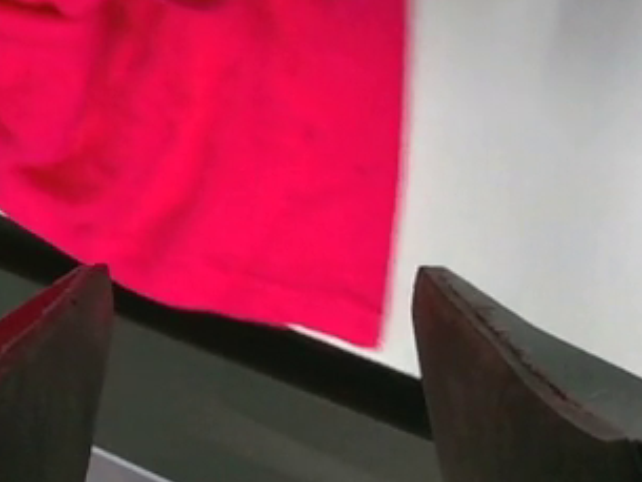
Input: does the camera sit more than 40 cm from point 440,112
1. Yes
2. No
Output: 2
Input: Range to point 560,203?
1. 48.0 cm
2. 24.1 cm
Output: 2
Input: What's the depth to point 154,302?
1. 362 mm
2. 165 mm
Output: 1
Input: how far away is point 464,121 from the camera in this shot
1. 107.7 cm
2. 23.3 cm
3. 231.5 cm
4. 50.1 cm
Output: 2
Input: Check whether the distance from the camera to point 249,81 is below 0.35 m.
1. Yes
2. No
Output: 1
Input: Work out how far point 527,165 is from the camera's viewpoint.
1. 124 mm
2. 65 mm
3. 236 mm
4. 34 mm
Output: 3
